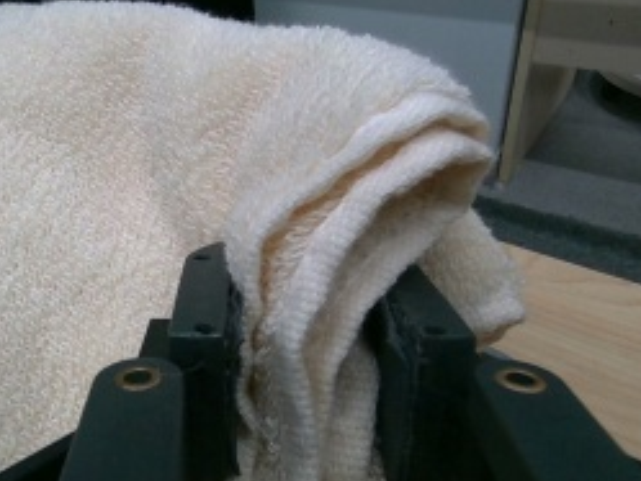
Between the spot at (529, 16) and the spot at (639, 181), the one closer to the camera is the spot at (529, 16).
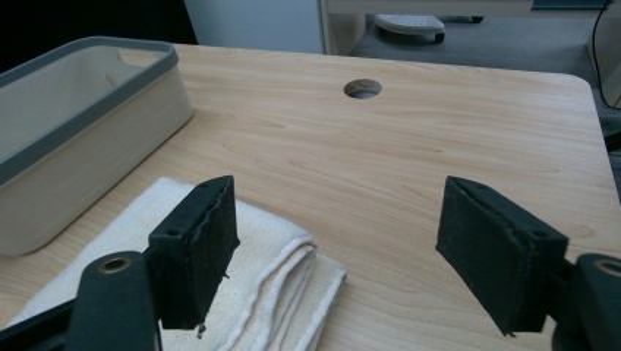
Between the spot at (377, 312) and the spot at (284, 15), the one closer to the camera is the spot at (377, 312).
